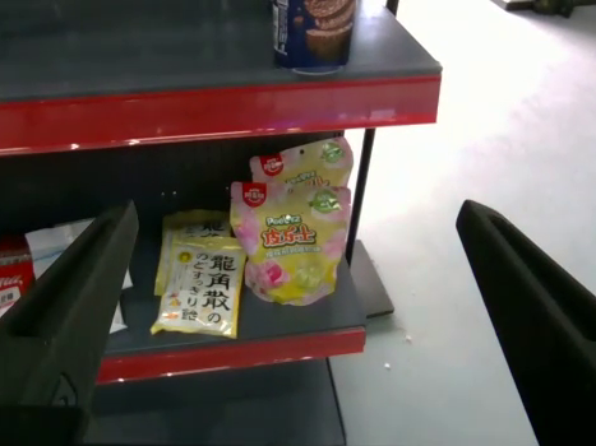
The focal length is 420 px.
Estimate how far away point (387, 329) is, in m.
1.318
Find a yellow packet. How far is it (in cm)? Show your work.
Location: (201, 298)
Edges: (169, 282), (239, 291)
Apparent span = √((239 - 169)² + (291 - 282)²) = 71 px
Actual span ≈ 11.8 cm
Depth = focal length · actual span / apparent span = 420 · 11.8 / 71 = 69.8 cm
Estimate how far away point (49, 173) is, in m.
0.780
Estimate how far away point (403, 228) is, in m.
1.631
